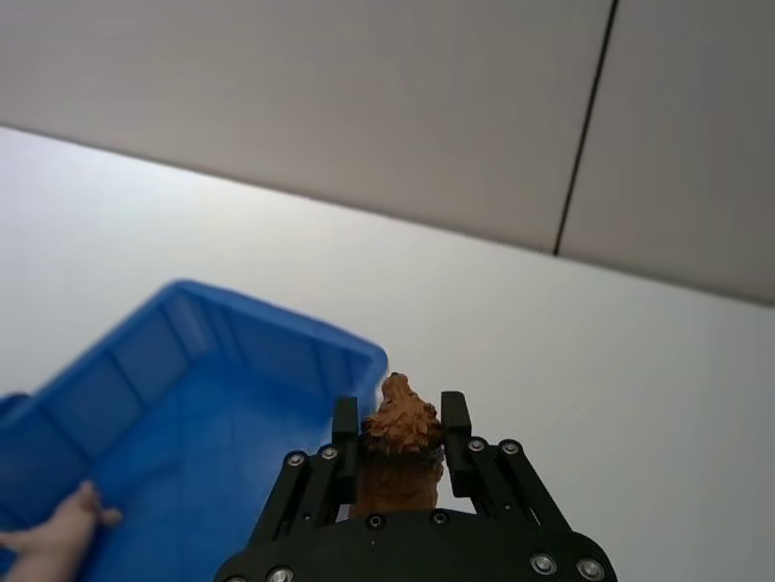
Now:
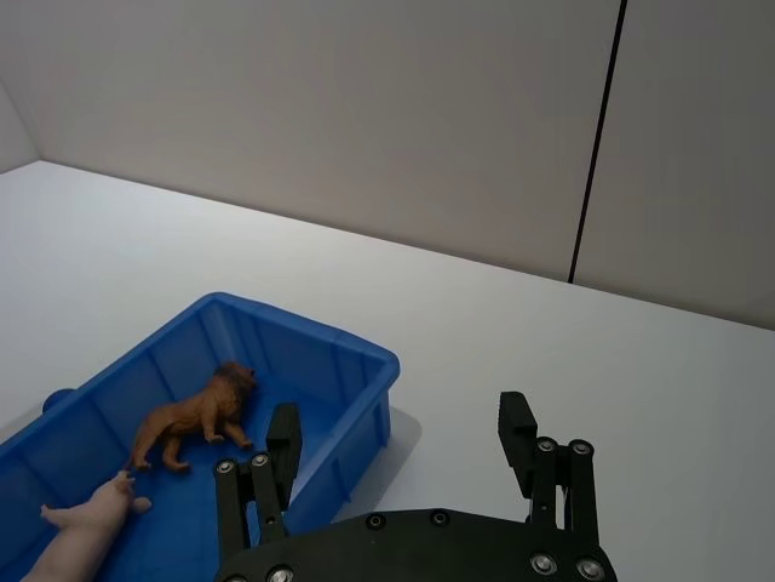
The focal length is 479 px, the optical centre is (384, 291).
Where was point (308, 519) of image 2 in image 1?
hidden
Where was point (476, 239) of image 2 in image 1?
[458, 211]
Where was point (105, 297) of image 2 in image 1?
[58, 281]
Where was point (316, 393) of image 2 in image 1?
[296, 386]
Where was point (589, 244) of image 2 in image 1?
[577, 217]
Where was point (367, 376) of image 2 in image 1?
[352, 372]
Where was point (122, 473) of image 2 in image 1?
[86, 484]
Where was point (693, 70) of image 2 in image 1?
[698, 32]
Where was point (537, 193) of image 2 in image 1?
[524, 163]
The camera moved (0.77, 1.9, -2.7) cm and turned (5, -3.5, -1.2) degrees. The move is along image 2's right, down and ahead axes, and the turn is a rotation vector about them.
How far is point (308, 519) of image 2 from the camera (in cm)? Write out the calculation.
Same point in image 1: hidden, so can't triangulate
Depth by eye ≈ 26.6 cm
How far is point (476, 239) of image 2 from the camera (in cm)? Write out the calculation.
Same point in image 1: (458, 211)
Lens distortion: small
Without the rotation = (458, 211) rotated by (-5, 3.5, 1.2) degrees = (489, 255)
Shift in y = 255 - 239 = 16 px
Pixels from centre = 255 - 291 = -36 px
Depth = (focal length × move down - pixels from centre × move ahead) / shift = (479 × 1.9 - (-36) × (-2.7)) / 16 = (910.1 - 97.2) / 16 = 812.9 / 16 = 50.8 cm
